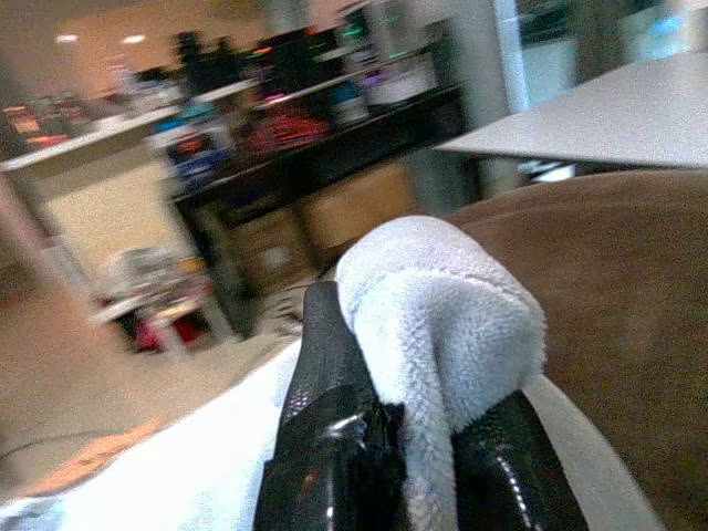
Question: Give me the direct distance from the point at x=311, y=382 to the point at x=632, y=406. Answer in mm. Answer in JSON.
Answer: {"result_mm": 531}

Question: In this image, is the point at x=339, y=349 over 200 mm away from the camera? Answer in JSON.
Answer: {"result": false}

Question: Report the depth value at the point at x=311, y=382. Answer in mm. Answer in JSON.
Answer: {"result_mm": 66}

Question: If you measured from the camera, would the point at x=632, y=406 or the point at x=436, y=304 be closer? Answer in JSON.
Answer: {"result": "point at x=436, y=304"}

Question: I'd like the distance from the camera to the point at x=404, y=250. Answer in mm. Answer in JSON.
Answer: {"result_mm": 69}

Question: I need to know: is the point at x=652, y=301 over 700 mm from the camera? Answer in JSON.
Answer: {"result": false}

